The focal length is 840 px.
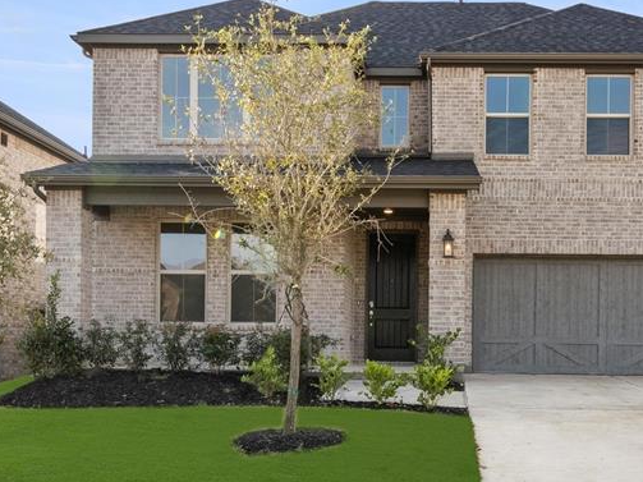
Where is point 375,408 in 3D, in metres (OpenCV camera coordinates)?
(0.75, 2.30, 11.58)

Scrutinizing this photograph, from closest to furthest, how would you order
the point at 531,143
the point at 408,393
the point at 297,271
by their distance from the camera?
1. the point at 297,271
2. the point at 408,393
3. the point at 531,143

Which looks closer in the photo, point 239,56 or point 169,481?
point 169,481

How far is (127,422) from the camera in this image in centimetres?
1085

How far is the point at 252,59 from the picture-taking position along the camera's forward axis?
31.4 feet

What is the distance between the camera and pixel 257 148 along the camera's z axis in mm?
9642

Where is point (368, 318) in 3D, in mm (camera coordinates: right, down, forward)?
(916, 1476, 15974)

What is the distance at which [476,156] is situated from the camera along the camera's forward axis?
15.2m

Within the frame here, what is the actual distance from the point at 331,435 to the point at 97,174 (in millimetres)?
7026

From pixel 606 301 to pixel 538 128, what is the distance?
3.41m

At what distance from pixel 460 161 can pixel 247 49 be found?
249 inches

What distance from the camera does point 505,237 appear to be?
1511cm

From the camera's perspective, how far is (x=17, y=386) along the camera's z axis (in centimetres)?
1408

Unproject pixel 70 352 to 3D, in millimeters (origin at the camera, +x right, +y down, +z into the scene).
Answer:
(-3961, 1755, 13726)

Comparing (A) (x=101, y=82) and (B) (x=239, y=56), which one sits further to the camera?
(A) (x=101, y=82)

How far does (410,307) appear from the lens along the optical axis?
52.3 ft

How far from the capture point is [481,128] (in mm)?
15206

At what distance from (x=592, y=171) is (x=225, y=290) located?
7.14 metres

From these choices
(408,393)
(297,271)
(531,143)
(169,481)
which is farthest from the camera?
(531,143)

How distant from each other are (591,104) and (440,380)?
22.1 ft

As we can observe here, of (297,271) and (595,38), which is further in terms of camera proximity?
(595,38)

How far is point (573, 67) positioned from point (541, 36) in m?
0.95

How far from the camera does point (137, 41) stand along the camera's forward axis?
15860mm
